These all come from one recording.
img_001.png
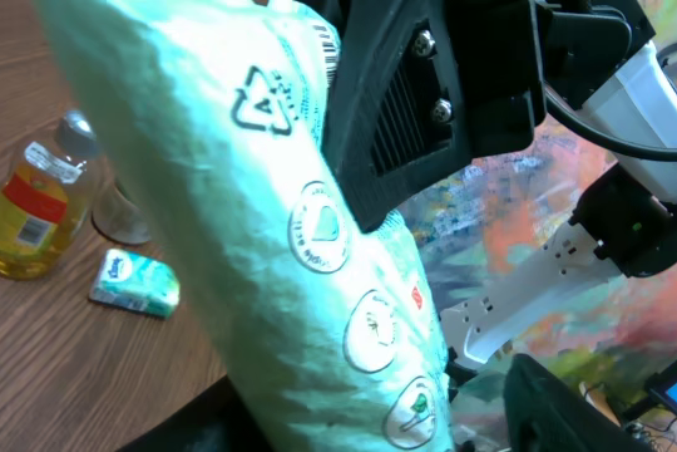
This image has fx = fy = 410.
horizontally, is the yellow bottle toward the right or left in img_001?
Left.
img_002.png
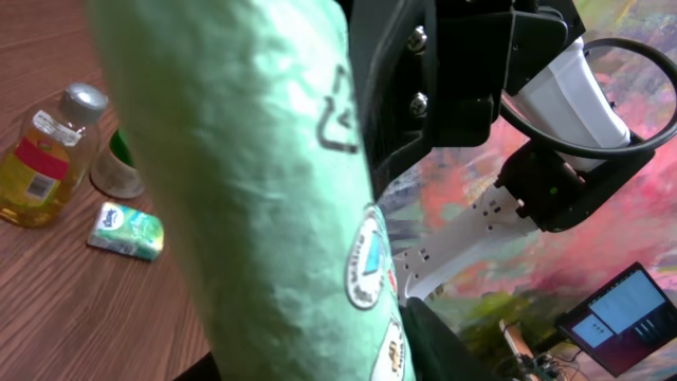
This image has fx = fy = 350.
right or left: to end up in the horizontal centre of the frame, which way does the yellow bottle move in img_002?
Right.
